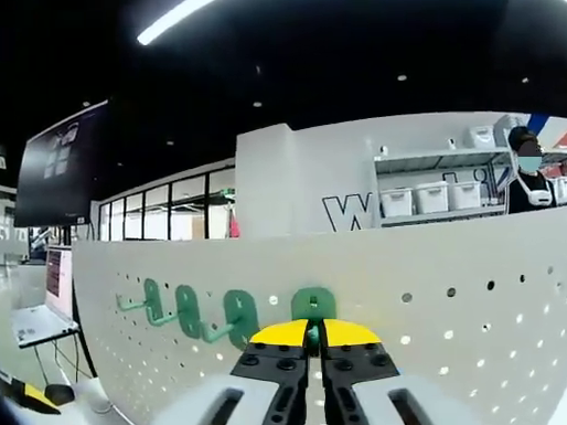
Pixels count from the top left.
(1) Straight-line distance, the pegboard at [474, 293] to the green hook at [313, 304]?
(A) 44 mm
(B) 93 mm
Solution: B
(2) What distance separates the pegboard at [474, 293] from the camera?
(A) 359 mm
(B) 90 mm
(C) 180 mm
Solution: B
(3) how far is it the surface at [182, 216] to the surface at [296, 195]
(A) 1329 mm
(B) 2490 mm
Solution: B
